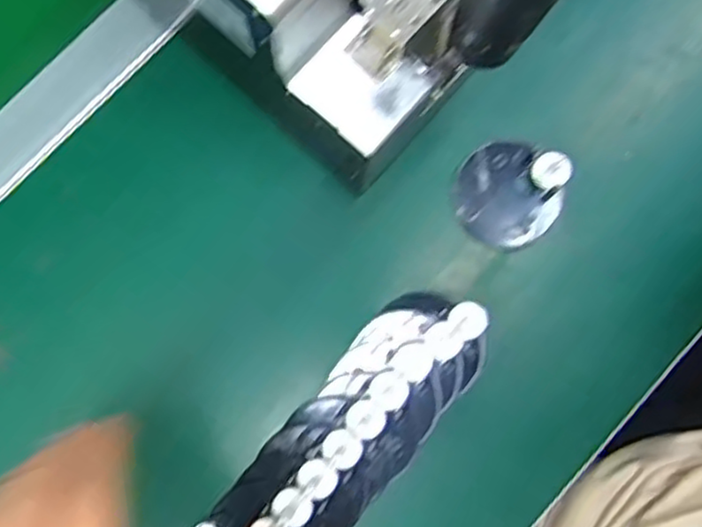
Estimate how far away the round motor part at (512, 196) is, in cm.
40.8
